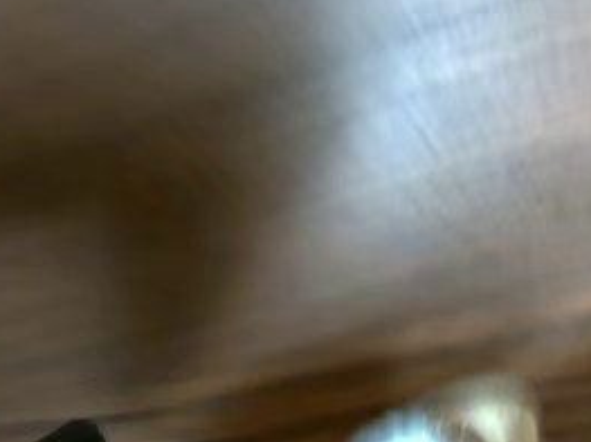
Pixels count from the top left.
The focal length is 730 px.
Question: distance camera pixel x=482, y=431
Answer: about 141 mm

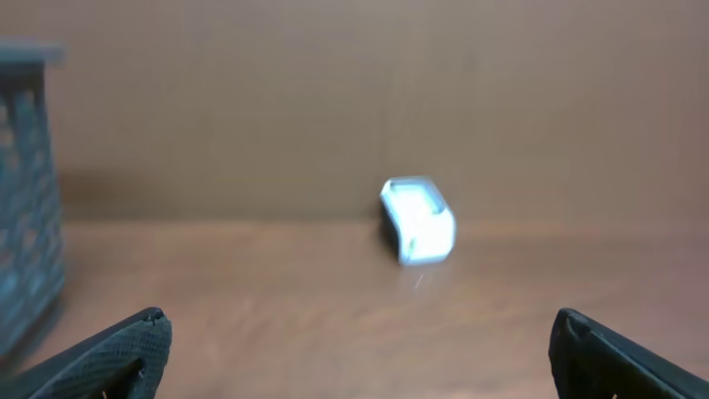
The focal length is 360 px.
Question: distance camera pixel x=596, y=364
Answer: about 69 mm

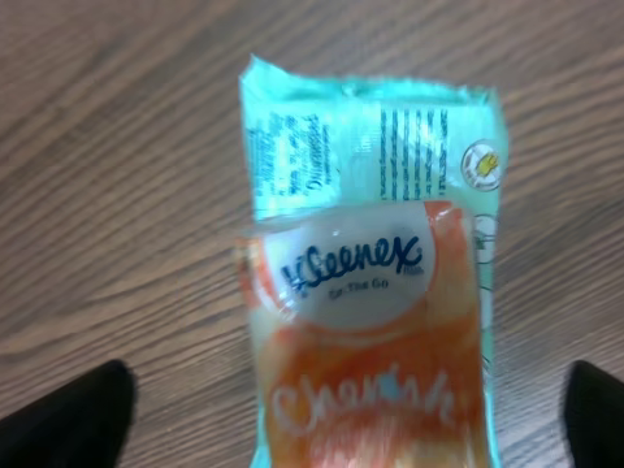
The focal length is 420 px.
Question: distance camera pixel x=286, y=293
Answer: about 91 mm

